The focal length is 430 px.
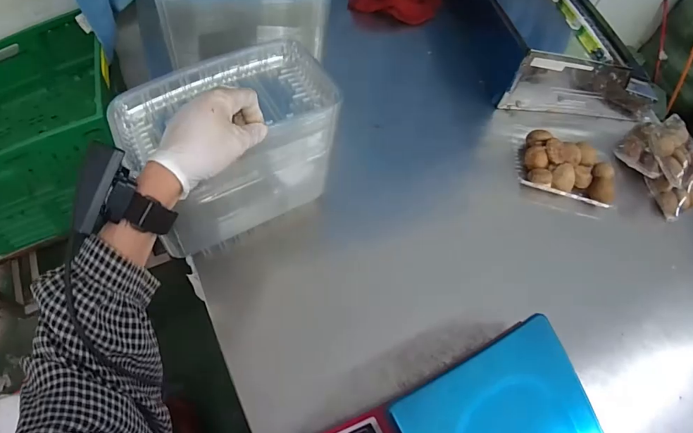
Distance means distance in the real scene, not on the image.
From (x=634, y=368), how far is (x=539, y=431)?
1.029ft

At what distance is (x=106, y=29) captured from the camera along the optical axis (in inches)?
29.56

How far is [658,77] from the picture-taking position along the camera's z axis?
170.8 centimetres

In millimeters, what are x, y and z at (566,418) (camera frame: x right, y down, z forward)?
(253, 225, 405)

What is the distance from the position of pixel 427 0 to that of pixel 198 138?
0.709m

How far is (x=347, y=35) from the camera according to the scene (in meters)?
0.841

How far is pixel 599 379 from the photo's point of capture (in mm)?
555

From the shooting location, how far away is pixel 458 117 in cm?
79.0

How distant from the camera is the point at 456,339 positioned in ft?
1.816

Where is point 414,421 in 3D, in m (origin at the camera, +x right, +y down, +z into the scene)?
(0.069, 0.201, 0.389)

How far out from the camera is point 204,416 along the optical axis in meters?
1.101

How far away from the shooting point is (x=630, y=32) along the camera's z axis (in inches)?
65.70

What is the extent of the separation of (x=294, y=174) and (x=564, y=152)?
475 millimetres

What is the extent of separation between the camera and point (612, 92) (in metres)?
0.761

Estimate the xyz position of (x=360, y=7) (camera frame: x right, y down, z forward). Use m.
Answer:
(0.034, -0.435, 0.826)
